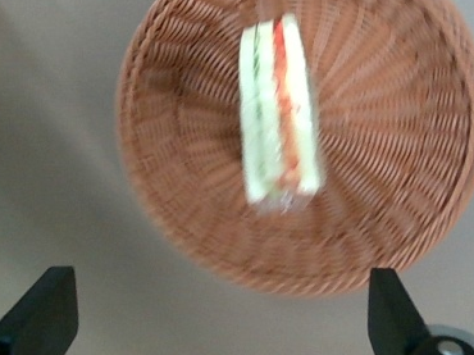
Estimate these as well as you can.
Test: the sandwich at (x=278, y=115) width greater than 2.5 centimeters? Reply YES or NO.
YES
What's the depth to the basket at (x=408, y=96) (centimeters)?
~41.6 centimeters
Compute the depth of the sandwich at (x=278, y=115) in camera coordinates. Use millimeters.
~347 millimeters
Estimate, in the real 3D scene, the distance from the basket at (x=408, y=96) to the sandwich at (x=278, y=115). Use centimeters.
~13.1 centimeters
